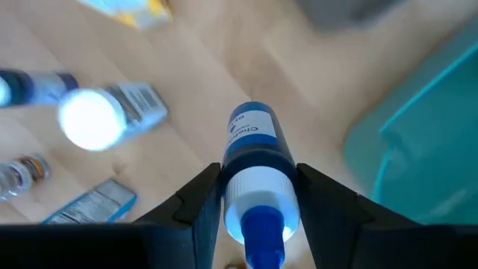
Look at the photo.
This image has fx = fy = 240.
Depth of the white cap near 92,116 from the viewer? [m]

0.170 m

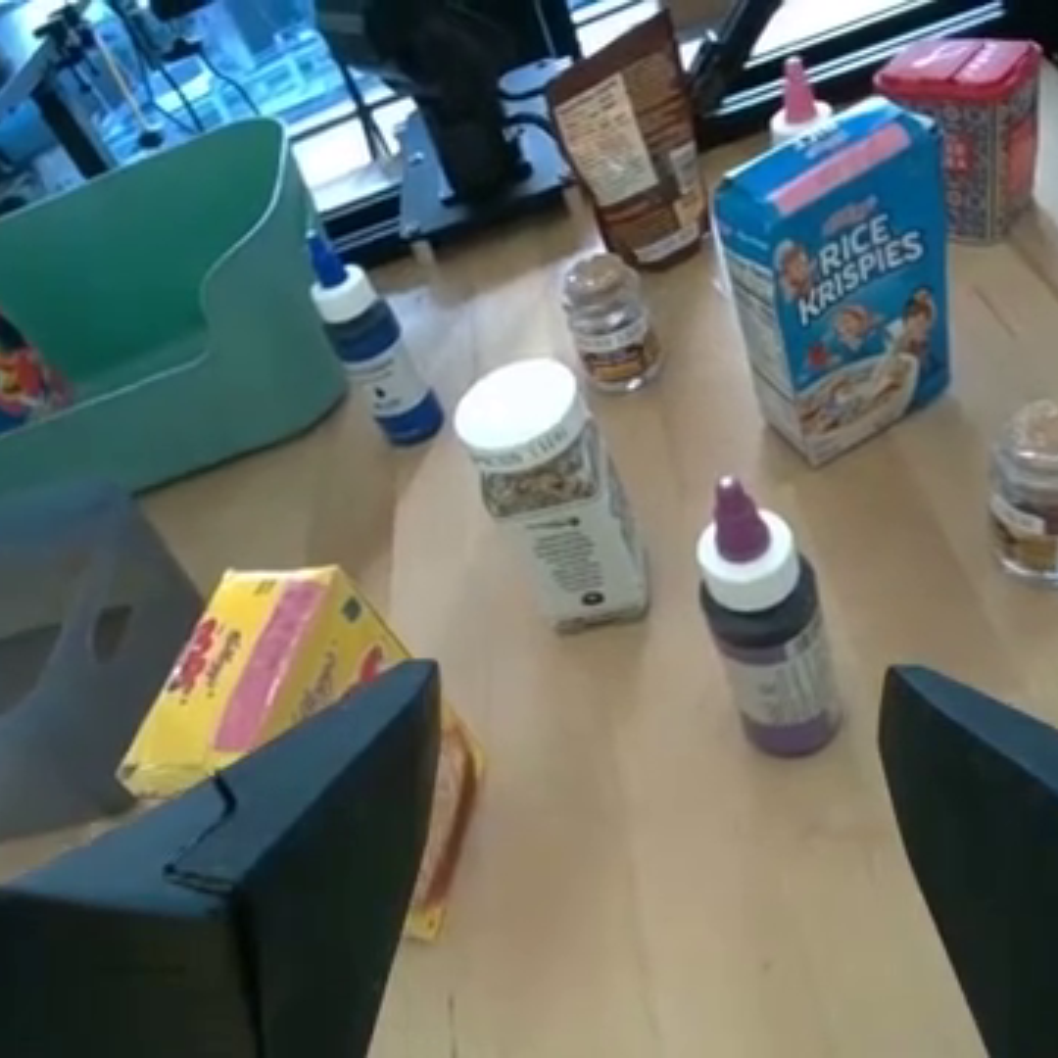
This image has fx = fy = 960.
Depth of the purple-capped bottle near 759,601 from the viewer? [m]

0.271 m

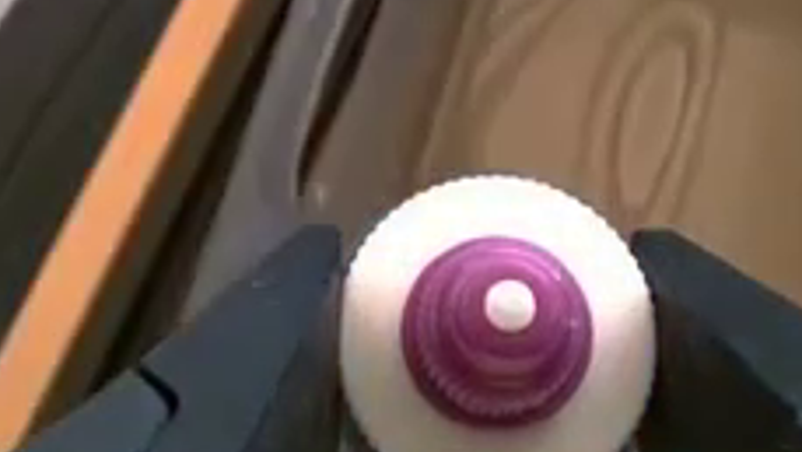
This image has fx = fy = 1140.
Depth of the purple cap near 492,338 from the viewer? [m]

0.090 m

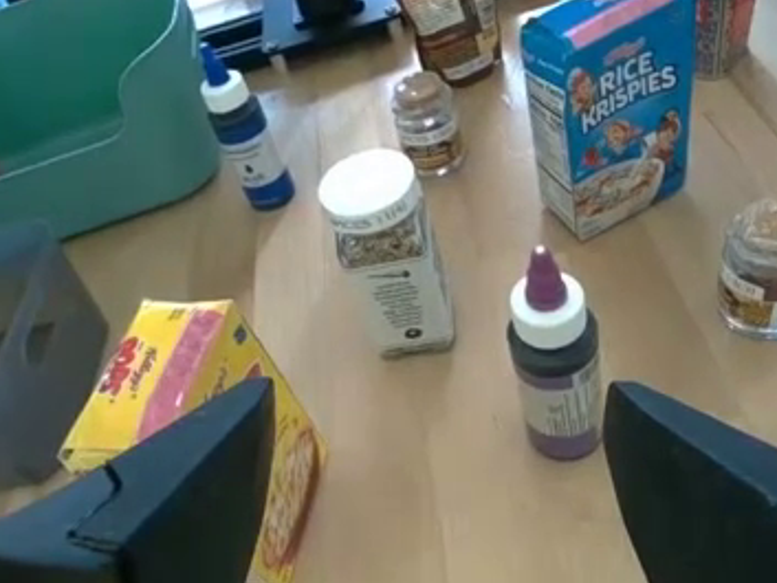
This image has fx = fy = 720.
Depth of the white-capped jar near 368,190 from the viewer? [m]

0.320 m

